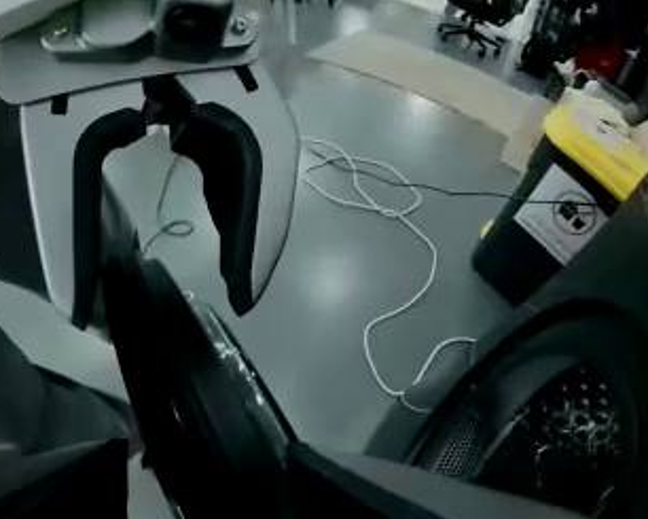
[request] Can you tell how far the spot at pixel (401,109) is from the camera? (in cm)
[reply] 186.8 centimeters
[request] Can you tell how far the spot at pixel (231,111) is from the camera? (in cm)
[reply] 12.7 centimeters
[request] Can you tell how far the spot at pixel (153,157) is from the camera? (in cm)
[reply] 132.4 centimeters
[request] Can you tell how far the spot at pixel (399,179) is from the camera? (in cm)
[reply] 146.5 centimeters
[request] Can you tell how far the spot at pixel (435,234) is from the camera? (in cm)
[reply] 130.7 centimeters
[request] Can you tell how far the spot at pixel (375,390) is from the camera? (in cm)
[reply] 91.3 centimeters
